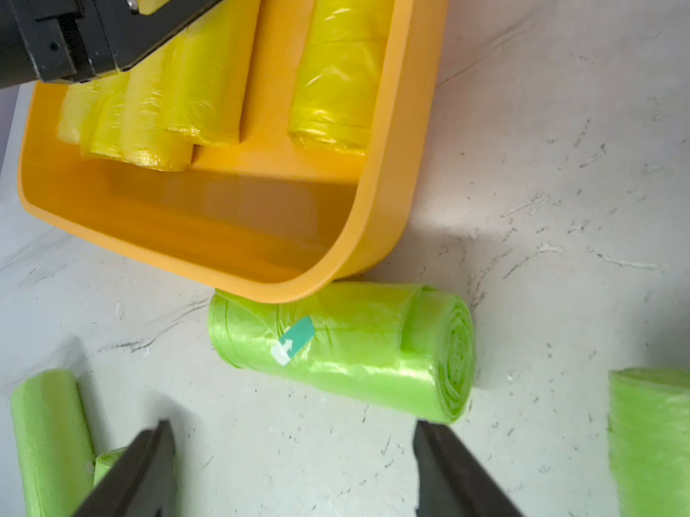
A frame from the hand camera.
What is the remaining forward travel for the fingers to reach the green roll at (x=342, y=351)?
(1) 19 centimeters
(2) 12 centimeters
(3) 30 centimeters
(4) 8 centimeters

(4)

